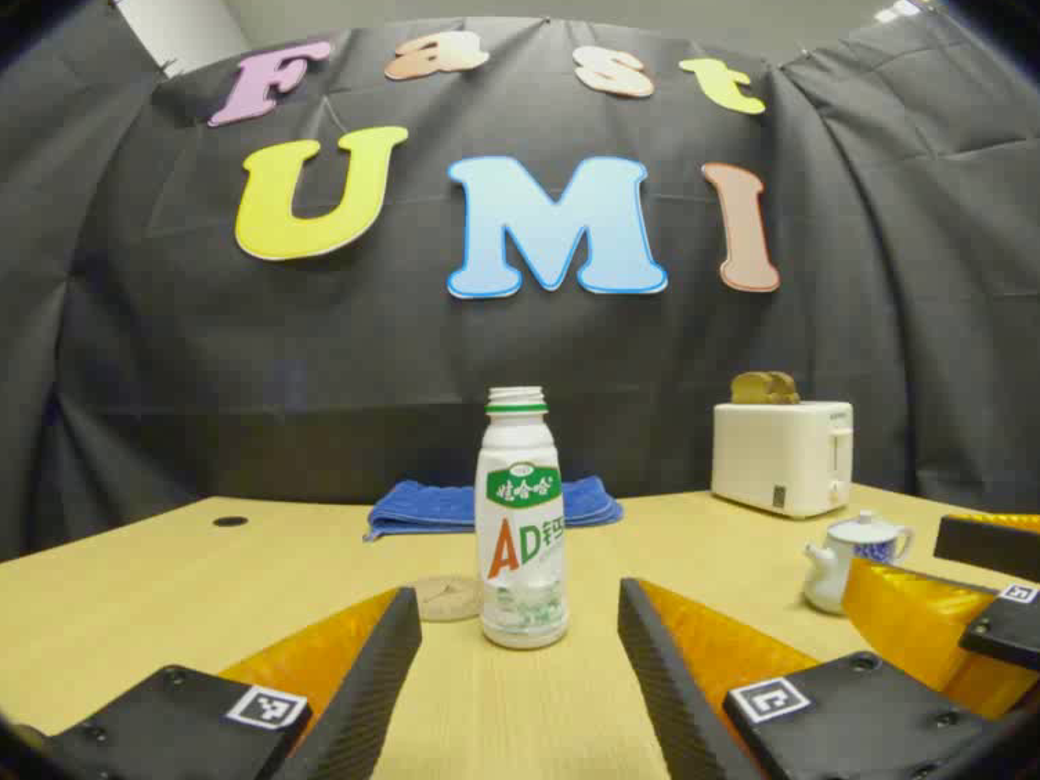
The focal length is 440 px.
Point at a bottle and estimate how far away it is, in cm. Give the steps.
Location: (522, 528)
Edges: (476, 519), (563, 516)
Size in pixels = √((563 − 476)² + (519 − 516)²) = 87 px
Actual size ≈ 5.4 cm
Distance = focal length × actual size / size in pixels = 440 × 5.4 / 87 = 27.3 cm
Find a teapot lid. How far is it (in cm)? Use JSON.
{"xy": [853, 528], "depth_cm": 24.3}
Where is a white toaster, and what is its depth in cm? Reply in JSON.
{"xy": [779, 470], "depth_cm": 47.0}
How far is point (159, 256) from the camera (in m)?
0.63
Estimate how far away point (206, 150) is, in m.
0.65
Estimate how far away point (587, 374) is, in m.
0.65
